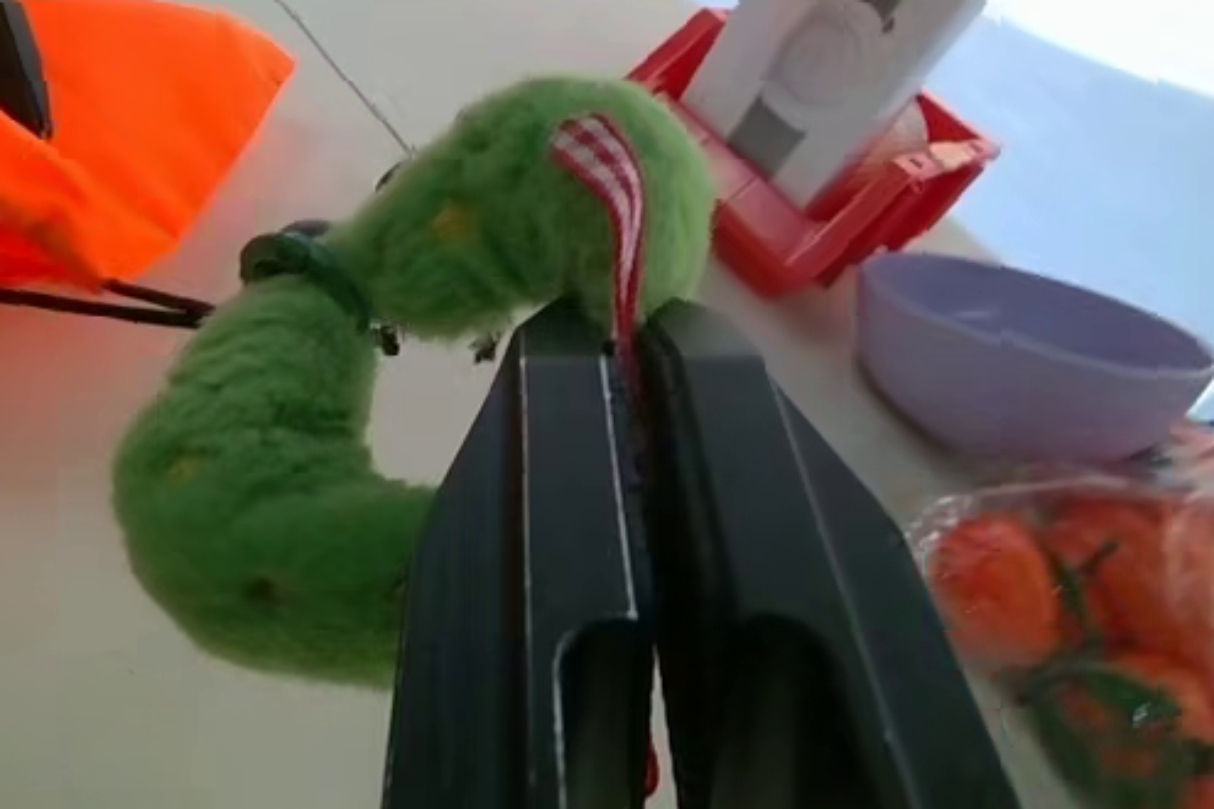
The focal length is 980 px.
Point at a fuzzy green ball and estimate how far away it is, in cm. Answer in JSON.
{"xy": [361, 400], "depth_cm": 10.8}
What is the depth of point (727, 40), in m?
0.432
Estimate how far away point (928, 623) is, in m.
0.061
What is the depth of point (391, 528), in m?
0.090
